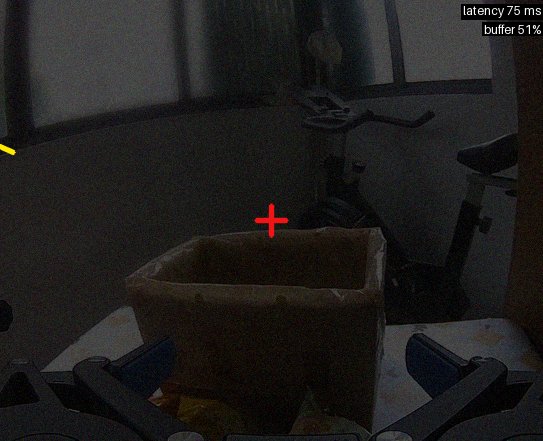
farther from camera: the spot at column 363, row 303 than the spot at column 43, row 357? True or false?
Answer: false
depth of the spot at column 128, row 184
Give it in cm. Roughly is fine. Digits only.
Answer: 130
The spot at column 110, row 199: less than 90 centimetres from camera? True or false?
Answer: false
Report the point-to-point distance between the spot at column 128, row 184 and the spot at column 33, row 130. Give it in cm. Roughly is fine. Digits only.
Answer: 49
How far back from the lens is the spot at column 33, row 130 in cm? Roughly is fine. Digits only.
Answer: 117
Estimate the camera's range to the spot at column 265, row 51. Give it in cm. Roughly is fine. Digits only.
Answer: 185
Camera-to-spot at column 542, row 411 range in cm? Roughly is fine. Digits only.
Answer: 5
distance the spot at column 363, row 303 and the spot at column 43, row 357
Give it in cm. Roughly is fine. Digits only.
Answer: 139
